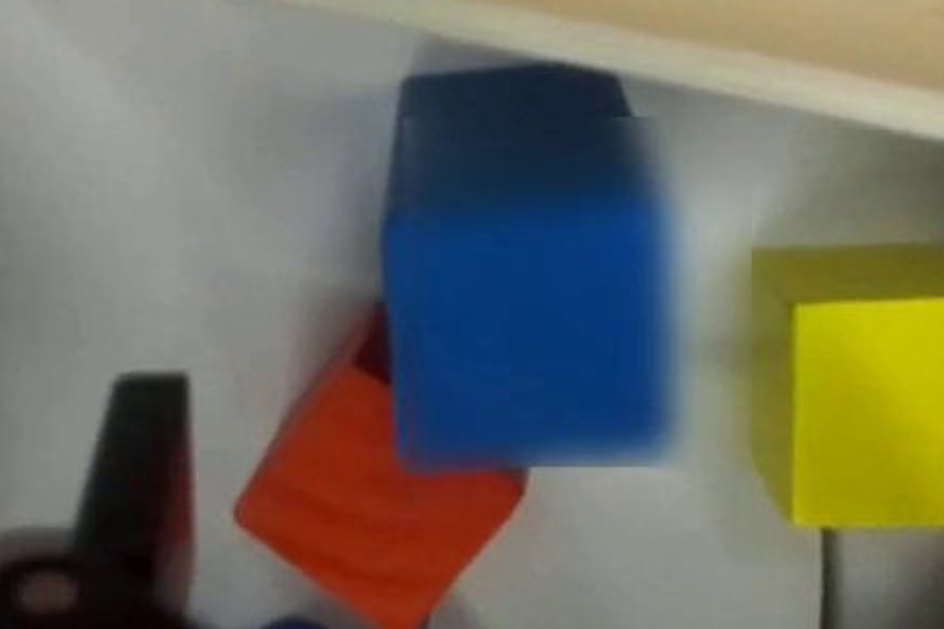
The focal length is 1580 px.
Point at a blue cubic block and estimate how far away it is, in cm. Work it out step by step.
Position in the image: (528, 225)
Edge pixels: (383, 273), (665, 259)
Size in the image = √((665 - 383)² + (273 - 259)²) = 282 px
Actual size ≈ 2.8 cm
Depth = focal length · actual size / size in the image = 1580 · 2.8 / 282 = 15.7 cm
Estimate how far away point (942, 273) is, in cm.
20.2
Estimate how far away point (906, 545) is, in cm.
23.4
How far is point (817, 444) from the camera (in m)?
0.20
